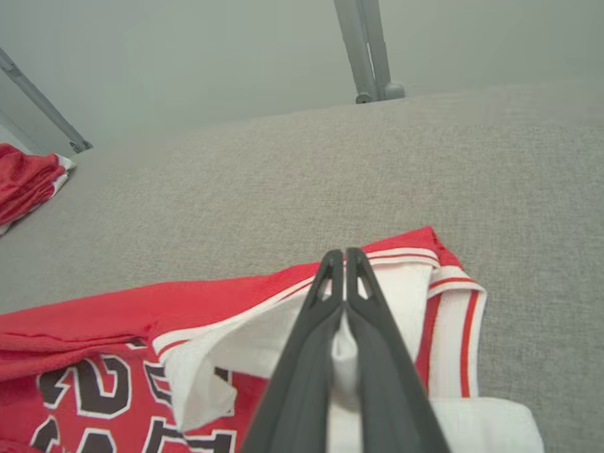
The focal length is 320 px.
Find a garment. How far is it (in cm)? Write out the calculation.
Location: (21, 178)
Endpoints: (0, 234), (18, 150)
Size in pixels = √((18 − 0)² + (234 − 150)²) = 86 px
Physical size ≈ 11.5 cm
Depth = focal length × physical size ÷ size in pixels = 320 × 11.5 ÷ 86 = 42.8 cm
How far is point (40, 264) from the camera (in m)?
0.33
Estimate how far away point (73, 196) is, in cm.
41.3
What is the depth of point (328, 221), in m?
0.24
